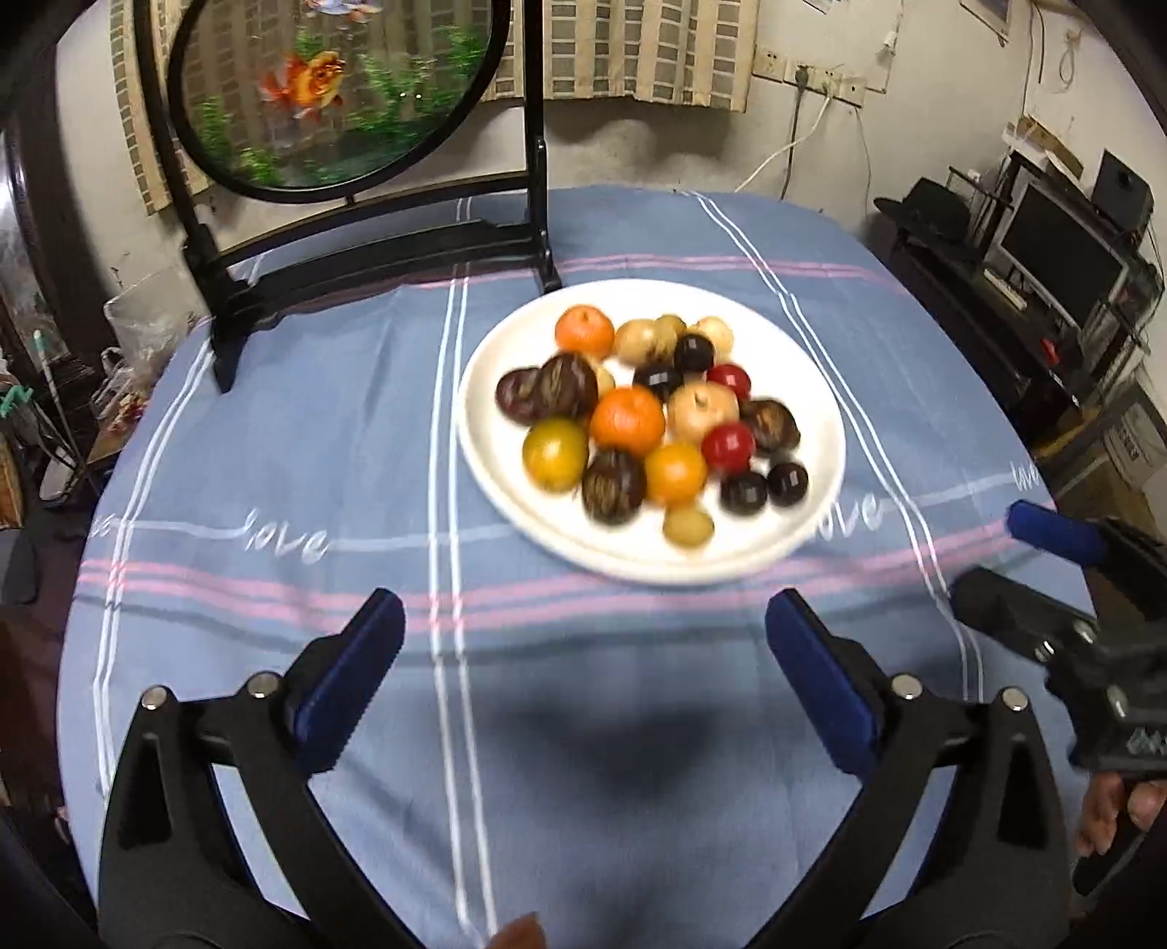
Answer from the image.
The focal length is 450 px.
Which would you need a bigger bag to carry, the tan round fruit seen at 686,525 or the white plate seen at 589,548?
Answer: The white plate
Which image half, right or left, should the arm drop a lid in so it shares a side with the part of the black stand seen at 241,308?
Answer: Left
